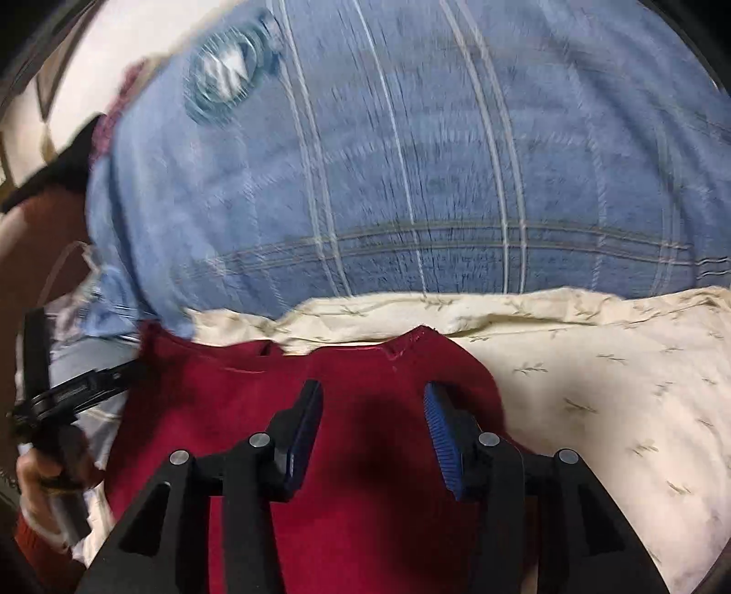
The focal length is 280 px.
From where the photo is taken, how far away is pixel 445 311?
243 millimetres

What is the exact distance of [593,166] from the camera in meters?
0.170

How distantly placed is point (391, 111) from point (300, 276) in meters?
0.190

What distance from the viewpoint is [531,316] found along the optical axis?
21.3 cm

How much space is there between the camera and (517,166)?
0.653 ft

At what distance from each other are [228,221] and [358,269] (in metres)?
0.169

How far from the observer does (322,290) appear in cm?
29.5

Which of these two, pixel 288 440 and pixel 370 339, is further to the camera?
pixel 370 339

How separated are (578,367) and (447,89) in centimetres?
25.4

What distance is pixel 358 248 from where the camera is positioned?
0.875 ft

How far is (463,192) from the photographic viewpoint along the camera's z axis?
8.77 inches

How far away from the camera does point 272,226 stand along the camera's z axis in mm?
281

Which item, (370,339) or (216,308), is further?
(216,308)

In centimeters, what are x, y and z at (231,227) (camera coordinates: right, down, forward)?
(-16.2, -9.5, 29.4)

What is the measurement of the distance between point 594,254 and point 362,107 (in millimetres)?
260

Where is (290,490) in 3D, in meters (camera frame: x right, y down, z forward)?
(-0.022, 0.051, 0.066)

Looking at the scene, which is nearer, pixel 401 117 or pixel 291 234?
pixel 401 117

